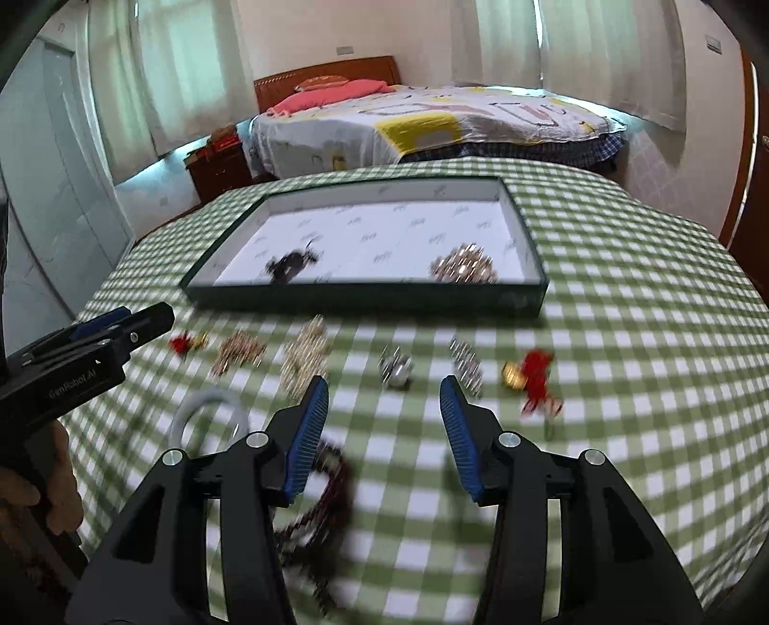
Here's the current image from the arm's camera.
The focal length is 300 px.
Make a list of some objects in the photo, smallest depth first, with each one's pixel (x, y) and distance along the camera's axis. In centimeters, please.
- brown beaded bracelet: [312, 544], 11.3 cm
- silver ring: [194, 400], 18.6 cm
- black hair clip: [282, 271], 27.3 cm
- green jewelry tray: [376, 243], 30.4 cm
- bed: [408, 124], 57.0 cm
- wooden nightstand: [228, 168], 178.9 cm

